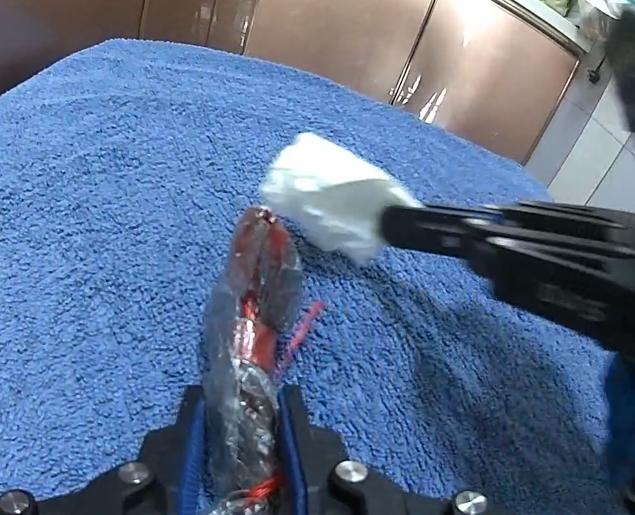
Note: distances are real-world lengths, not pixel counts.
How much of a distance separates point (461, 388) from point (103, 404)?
149 millimetres

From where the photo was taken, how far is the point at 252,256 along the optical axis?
0.448 ft

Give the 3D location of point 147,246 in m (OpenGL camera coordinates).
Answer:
(-0.073, 0.006, -0.163)

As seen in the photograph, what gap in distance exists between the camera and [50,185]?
167 millimetres

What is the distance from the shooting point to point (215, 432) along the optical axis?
0.097 m

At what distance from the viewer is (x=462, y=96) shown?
1.027m

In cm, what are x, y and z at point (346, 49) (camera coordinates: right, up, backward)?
(10.1, 57.5, -100.1)

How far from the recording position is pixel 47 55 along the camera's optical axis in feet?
1.030

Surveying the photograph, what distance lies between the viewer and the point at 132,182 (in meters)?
0.190

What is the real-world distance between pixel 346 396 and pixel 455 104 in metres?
1.102

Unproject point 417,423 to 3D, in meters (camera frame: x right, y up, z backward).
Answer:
(0.042, -0.065, -0.147)

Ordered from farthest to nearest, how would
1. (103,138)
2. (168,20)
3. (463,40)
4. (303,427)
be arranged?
1. (463,40)
2. (168,20)
3. (103,138)
4. (303,427)

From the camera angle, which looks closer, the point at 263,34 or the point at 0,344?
the point at 0,344

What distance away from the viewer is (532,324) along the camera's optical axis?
9.09 inches

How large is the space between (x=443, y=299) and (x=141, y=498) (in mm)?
182

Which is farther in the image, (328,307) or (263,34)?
(263,34)

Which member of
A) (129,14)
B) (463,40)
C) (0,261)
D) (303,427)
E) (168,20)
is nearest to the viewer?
(303,427)

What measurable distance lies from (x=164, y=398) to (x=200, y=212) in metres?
0.101

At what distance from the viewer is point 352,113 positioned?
371 mm

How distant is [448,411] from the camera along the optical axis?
0.515ft

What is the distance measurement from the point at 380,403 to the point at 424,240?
0.071m

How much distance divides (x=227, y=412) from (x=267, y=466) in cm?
1.8

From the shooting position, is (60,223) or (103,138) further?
(103,138)
